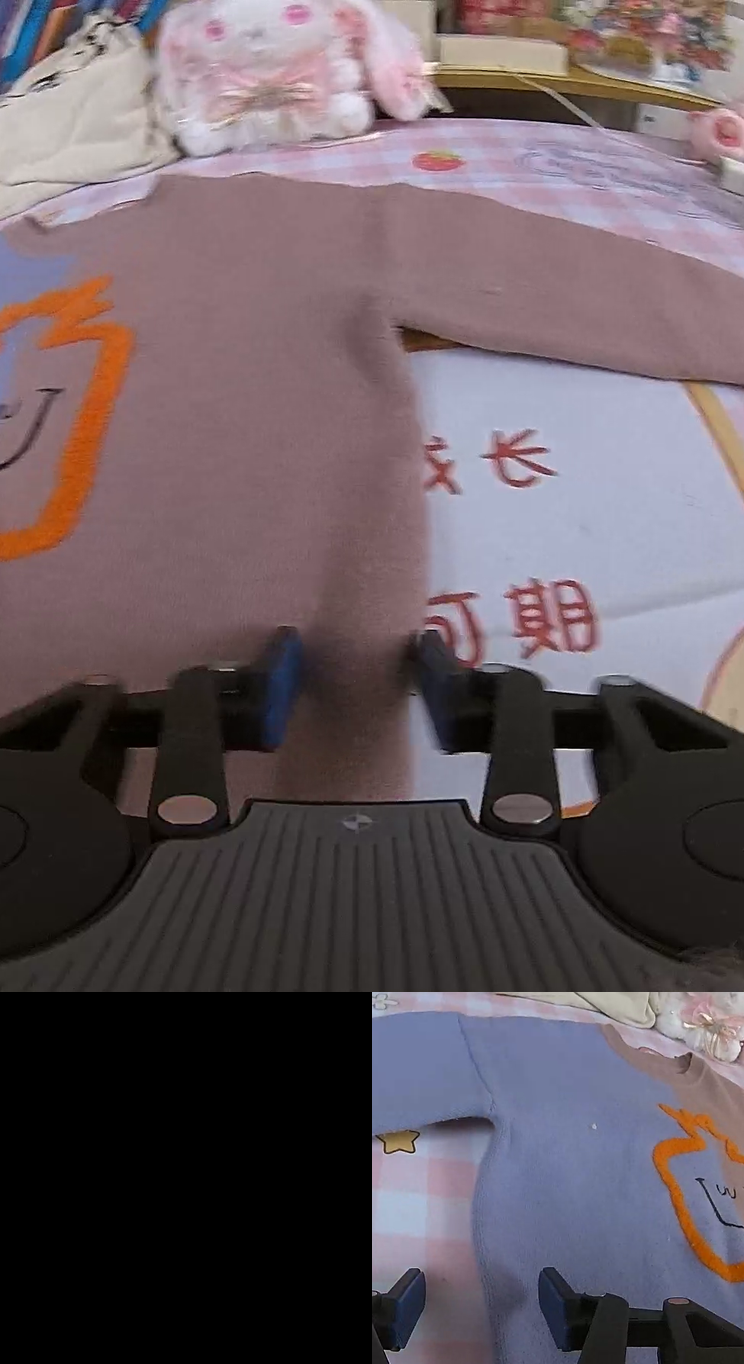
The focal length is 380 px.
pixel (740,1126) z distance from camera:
0.373 metres
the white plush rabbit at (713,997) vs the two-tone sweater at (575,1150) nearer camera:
the two-tone sweater
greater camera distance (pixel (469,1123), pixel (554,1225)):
pixel (469,1123)
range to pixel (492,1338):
0.154 metres
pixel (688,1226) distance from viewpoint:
0.238 metres
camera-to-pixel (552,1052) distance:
0.314 metres
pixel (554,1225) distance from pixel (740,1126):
0.278 metres
